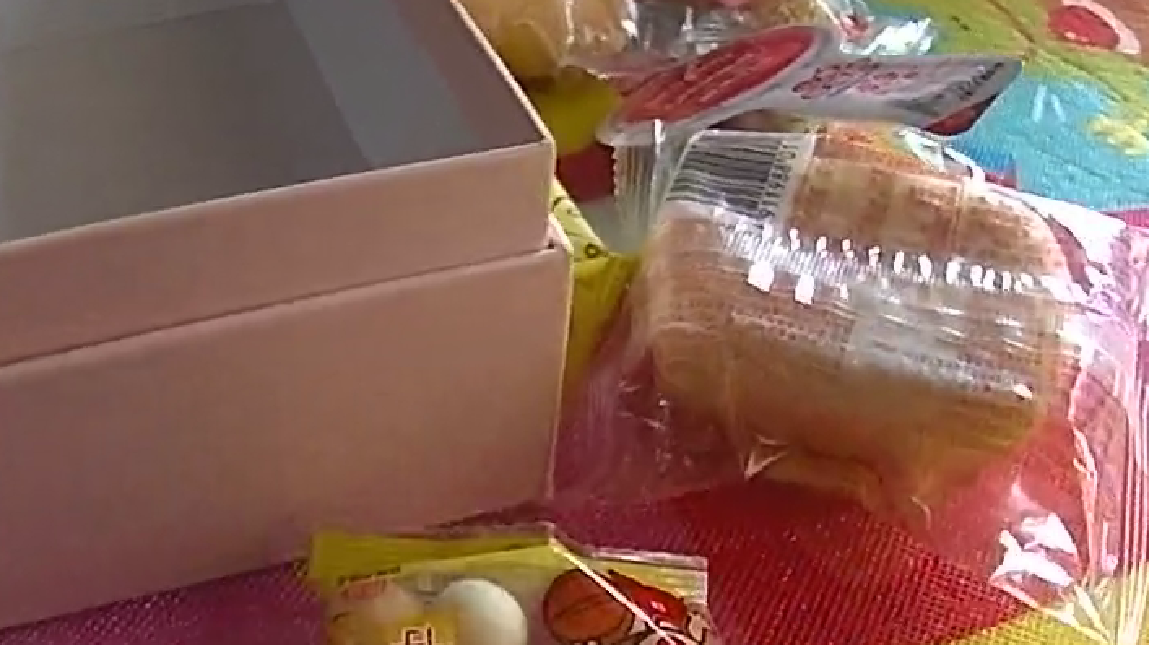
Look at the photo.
Which way the bread roll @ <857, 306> moves to reach the pink cardboard box @ <125, 101>, left or right in the image: left.
Vertical direction in the photo, the pink cardboard box @ <125, 101> to the bread roll: down.
toward the bread roll, the camera-relative depth direction for the pink cardboard box @ <125, 101>: closer
